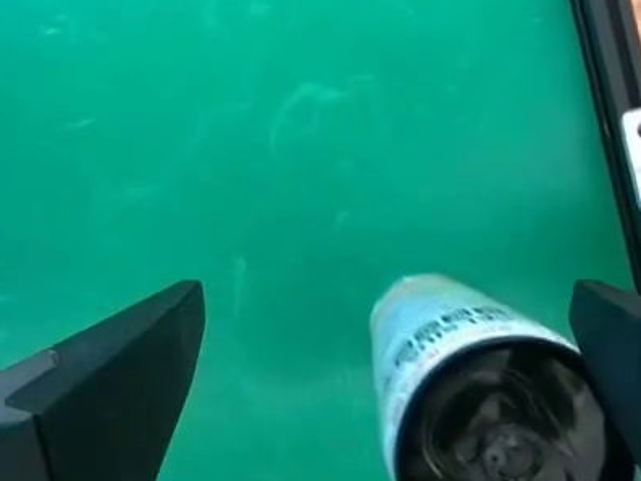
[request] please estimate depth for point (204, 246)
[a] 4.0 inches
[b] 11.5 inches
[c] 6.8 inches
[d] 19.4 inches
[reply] [b]
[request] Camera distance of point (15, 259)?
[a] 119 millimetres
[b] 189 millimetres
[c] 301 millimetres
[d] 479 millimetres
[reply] [c]
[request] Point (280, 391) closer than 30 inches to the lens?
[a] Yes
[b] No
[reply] [a]
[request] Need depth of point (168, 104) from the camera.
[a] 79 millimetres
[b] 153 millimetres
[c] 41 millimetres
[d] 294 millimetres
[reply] [d]
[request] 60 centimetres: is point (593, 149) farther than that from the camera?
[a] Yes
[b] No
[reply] [b]
